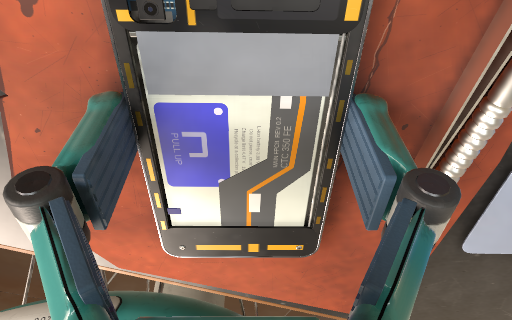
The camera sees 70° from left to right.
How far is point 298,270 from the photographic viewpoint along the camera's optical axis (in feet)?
0.697

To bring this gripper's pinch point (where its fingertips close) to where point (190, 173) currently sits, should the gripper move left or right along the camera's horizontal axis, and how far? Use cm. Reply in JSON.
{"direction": "left", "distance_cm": 2.1}

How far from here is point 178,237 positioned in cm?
17.8

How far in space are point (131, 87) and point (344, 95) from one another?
2.86 inches

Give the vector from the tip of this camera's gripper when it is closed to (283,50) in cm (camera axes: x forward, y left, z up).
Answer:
(-2.0, -1.5, 2.4)

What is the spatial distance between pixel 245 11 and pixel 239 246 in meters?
0.115

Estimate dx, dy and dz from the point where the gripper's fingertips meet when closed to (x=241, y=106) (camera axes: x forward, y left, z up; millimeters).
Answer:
(-4, -1, 8)

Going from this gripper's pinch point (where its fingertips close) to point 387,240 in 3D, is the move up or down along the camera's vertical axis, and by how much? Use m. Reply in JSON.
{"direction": "down", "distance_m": 0.030}

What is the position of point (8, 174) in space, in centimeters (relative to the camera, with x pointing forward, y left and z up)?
(16.4, 11.0, -0.6)

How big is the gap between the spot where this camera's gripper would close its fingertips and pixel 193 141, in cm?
1.9

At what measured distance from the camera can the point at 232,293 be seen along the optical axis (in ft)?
0.765

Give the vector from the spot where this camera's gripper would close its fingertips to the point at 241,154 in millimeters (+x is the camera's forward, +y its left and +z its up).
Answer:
(10, 0, -9)

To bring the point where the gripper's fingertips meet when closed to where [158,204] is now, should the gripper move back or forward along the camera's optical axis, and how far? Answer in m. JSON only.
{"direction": "forward", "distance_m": 0.026}

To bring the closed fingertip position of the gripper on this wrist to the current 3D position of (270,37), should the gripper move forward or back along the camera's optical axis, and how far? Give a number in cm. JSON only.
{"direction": "back", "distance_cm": 2.2}

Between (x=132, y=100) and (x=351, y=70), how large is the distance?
7.5 centimetres

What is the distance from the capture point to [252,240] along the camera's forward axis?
0.591ft

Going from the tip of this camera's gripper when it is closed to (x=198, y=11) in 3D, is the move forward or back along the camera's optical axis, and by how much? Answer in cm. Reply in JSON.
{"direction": "back", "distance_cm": 2.8}

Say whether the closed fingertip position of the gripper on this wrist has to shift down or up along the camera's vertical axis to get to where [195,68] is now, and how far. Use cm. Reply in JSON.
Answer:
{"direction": "up", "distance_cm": 1.9}

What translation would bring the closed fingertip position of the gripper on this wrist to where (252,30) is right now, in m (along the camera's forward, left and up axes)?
(-0.024, -0.005, 0.028)

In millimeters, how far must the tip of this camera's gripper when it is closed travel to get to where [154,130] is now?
32
